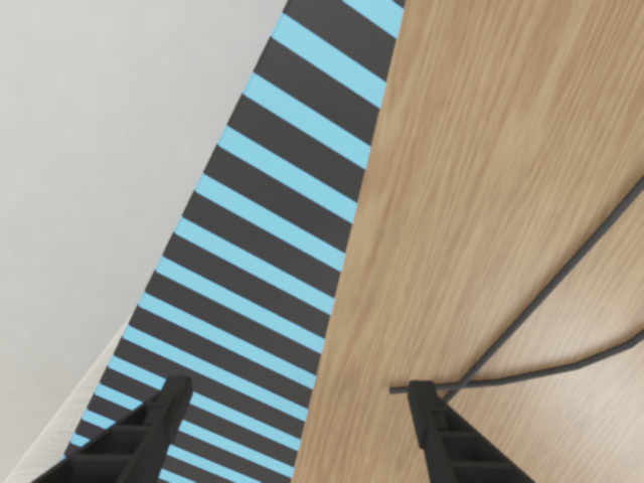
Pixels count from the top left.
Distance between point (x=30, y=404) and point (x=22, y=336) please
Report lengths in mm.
294 millimeters
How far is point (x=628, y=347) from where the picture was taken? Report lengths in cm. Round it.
28 centimeters
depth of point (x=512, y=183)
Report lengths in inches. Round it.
10 inches
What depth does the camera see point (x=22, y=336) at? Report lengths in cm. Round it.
130 centimeters
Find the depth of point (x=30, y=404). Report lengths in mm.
1425 millimeters
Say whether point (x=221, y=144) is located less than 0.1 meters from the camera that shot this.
No
